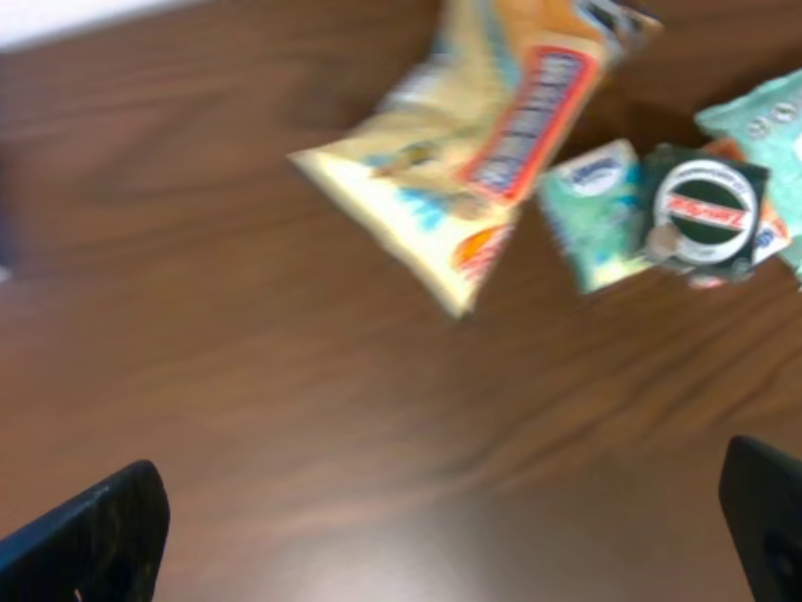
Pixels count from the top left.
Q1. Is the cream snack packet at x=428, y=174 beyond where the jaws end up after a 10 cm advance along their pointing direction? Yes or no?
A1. yes

